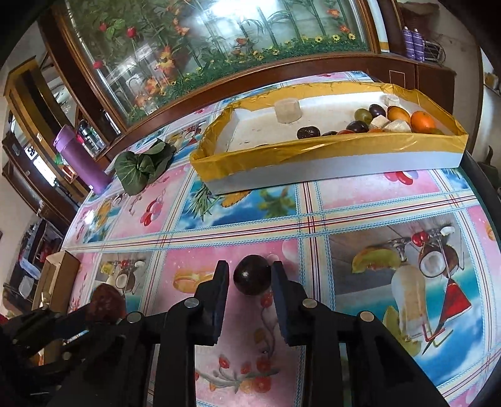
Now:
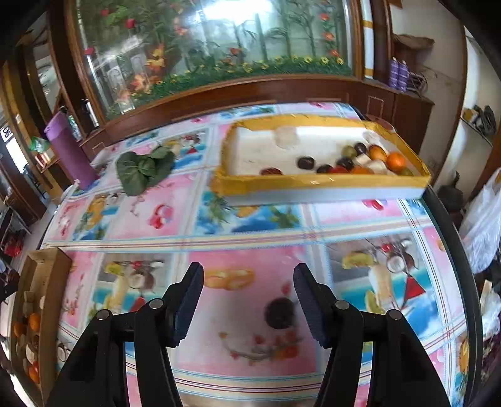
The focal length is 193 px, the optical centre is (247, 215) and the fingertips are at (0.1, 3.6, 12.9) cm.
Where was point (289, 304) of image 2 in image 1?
[268, 321]
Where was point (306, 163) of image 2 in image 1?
[306, 133]
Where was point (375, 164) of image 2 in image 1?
[395, 124]
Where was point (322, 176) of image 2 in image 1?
[318, 139]
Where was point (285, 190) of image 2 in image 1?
[273, 166]
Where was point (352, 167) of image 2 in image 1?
[365, 131]
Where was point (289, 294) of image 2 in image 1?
[270, 308]
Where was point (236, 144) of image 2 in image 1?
[231, 127]
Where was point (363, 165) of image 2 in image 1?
[380, 127]
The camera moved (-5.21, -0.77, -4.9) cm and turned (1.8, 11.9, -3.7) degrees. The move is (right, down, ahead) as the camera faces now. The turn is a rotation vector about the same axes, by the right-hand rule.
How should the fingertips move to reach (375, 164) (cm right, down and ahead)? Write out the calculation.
In image 1: (395, 124)
Lens distortion: too large to triangulate
Depth by eye ≈ 21.3 cm
Right of the camera ≈ 17.3 cm
Down from the camera ≈ -7.0 cm
From the fingertips = (right, down, depth) - fingertips = (17.3, -7.0, 21.3) - (0.1, 3.6, 12.9) = (17.2, -10.6, 8.4) cm
Between the fingers? no
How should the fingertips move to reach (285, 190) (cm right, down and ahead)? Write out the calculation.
In image 1: (273, 166)
Lens distortion: small
Corrected for the turn = (273, 166) rotated by (-1.8, -11.9, 3.7) degrees = (236, 173)
Disparity in x = 236 - 285 = -49 px
Pixels from centre = 236 - 247 = -11 px
Depth = (focal length * move right - pixels from centre * move ahead) / disparity = (193 * (-5.21) - (-11) * (-4.9)) / (-49) = (-1005.53 - 53.9) / (-49) = -1059.43 / (-49) = 21.6 cm
Right of the camera ≈ 4.4 cm
Down from the camera ≈ -2.9 cm
From the fingertips = (right, down, depth) - fingertips = (4.4, -2.9, 21.6) - (0.1, 3.6, 12.9) = (4.3, -6.5, 8.7) cm
Between the fingers? no
